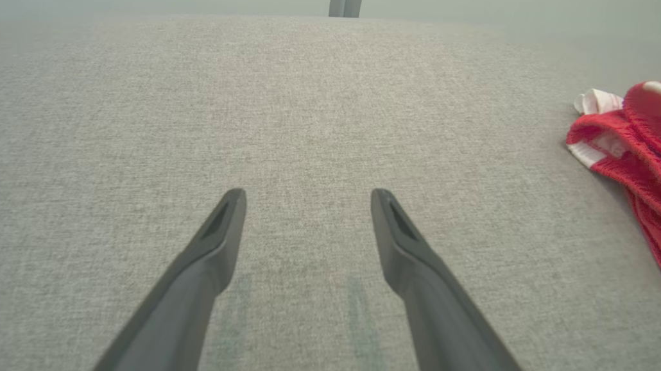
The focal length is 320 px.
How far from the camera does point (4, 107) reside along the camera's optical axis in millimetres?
177

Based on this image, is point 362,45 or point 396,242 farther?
point 362,45

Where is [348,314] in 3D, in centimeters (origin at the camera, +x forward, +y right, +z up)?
(12.9, 0.7, -5.3)

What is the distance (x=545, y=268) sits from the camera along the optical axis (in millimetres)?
156

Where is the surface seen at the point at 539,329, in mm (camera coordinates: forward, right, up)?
(138, 88, -61)

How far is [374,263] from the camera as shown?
145 mm

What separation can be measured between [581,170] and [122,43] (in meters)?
0.357

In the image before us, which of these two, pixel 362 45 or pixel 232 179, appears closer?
pixel 232 179

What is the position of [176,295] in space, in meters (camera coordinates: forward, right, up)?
(0.064, -0.033, -0.023)

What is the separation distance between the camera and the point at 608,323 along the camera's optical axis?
145 millimetres

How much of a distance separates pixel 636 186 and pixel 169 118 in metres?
0.271

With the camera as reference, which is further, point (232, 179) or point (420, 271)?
point (232, 179)

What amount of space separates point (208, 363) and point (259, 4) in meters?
0.660

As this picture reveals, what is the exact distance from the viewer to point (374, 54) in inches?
10.99

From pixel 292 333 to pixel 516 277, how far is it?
0.105m

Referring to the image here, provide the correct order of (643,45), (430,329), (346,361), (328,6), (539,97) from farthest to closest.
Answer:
1. (328,6)
2. (643,45)
3. (539,97)
4. (346,361)
5. (430,329)

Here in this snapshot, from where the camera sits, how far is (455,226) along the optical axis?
0.536 ft

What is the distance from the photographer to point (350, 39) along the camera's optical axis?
0.303 meters

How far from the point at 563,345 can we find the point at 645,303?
5.6cm

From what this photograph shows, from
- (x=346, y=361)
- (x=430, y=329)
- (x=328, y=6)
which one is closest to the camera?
(x=430, y=329)

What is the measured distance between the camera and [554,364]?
0.431 feet

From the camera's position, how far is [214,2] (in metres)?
0.582

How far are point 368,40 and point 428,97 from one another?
0.355 feet
